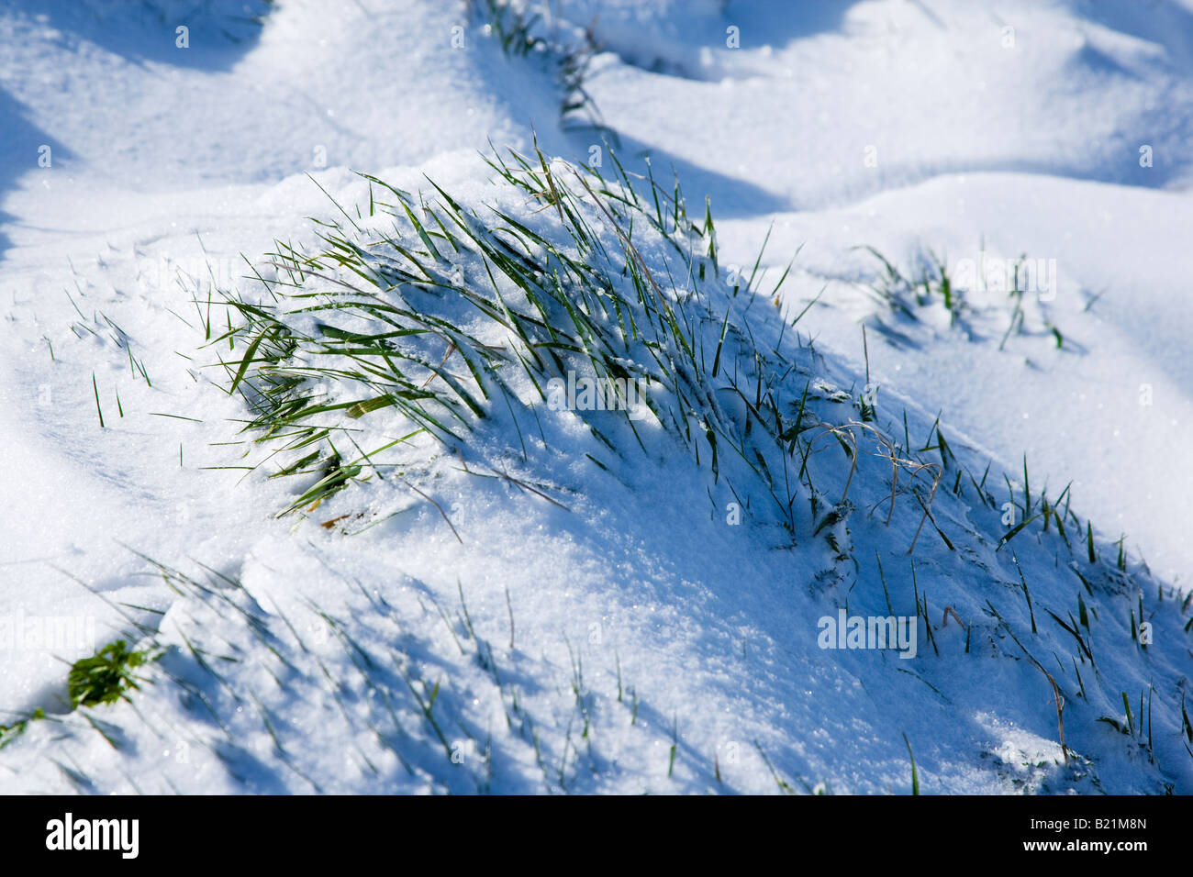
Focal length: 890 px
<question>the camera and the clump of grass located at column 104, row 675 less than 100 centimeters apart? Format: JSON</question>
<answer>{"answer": true}</answer>
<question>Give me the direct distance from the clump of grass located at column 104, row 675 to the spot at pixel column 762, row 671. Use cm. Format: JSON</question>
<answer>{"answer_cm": 54.2}</answer>
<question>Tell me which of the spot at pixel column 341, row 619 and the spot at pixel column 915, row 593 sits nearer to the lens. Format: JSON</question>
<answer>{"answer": "spot at pixel column 341, row 619"}</answer>
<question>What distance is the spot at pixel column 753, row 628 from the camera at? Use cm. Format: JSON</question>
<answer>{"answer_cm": 81.7}</answer>
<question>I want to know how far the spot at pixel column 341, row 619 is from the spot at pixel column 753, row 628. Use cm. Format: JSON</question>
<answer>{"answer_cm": 36.4}</answer>
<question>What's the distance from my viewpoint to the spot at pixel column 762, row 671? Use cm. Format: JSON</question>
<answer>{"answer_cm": 78.6}</answer>
